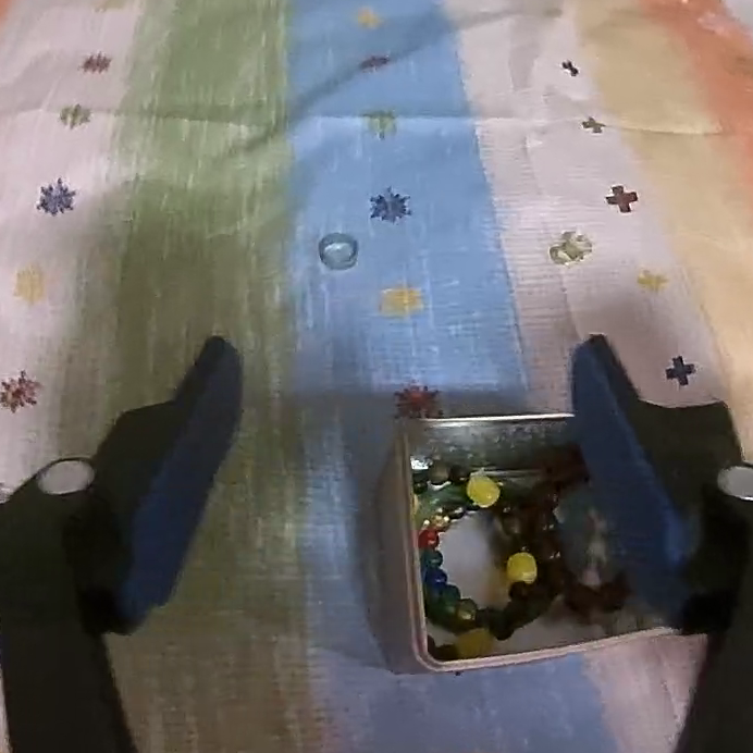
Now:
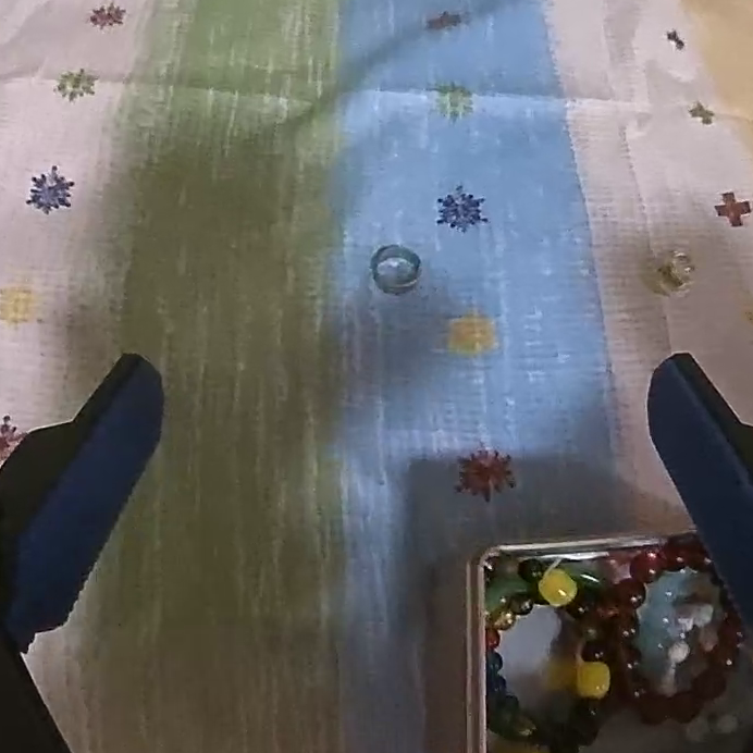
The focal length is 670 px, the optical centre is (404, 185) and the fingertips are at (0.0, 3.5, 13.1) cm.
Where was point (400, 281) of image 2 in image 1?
[342, 260]
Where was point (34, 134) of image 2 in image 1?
[40, 155]
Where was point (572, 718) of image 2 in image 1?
[508, 604]
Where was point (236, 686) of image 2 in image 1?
[219, 585]
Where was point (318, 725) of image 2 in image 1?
[289, 616]
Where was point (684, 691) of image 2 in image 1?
[606, 584]
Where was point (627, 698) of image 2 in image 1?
[554, 586]
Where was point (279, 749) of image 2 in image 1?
[256, 641]
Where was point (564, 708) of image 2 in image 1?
[501, 597]
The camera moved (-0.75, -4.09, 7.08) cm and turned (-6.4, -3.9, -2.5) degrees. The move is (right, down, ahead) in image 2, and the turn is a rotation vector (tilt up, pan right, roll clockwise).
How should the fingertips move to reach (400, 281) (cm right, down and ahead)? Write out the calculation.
In image 1: (342, 260)
Lens distortion: small
Without the rotation = (342, 260) rotated by (6.4, 3.9, 2.5) degrees = (386, 183)
Parallax in y = 183 - 281 = -98 px
Pixels from centre = 183 - 185 = -2 px
Depth = (focal length * move down - pixels from centre * move ahead) / parallax = (670 * (-4.09) - (-2) * 7.08) / (-98) = (-2740.3 - (-14.16)) / (-98) = -2726.14 / (-98) = 27.8 cm
Right of the camera = (x - centre x) * depth / focal length = (400 - 404) * 27.8 / 670 = -0.2 cm
Down from the camera = (y - centre y) * depth / focal length = (281 - 185) * 27.8 / 670 = 4.0 cm
Offset = (right, down, depth) - fingertips = (-0.2, 4.0, 27.8) - (0.0, 3.5, 13.1) = (-0.2, 0.5, 14.7) cm
Between the fingers? no
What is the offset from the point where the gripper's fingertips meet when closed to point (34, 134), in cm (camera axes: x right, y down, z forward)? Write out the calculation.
In image 1: (40, 155)
Lens distortion: large, but it has little effect on this depth
Without the rotation = (40, 155) rotated by (6.4, 3.9, 2.5) degrees = (96, 67)
Parallax in y = 67 - 134 = -67 px
Pixels from centre = 67 - 185 = -118 px
Depth = (focal length * move down - pixels from centre * move ahead) / parallax = (670 * (-4.09) - (-118) * 7.08) / (-67) = (-2740.3 - (-835.44)) / (-67) = -1904.86 / (-67) = 28.4 cm
Right of the camera ~ -17.7 cm
Down from the camera ~ -2.4 cm
Offset = (right, down, depth) - fingertips = (-17.7, -2.4, 28.4) - (0.0, 3.5, 13.1) = (-17.7, -5.9, 15.3) cm
Between the fingers? no
